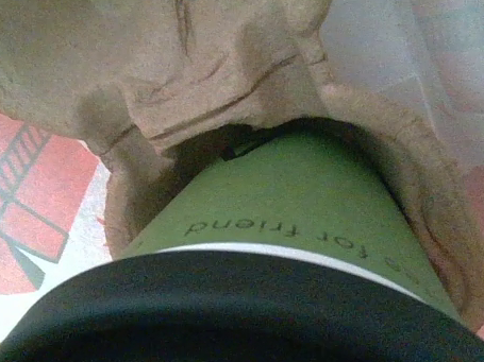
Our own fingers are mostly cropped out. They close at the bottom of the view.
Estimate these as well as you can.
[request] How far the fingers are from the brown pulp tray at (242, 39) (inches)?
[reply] roughly 3.2 inches
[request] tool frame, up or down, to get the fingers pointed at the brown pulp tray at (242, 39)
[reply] up
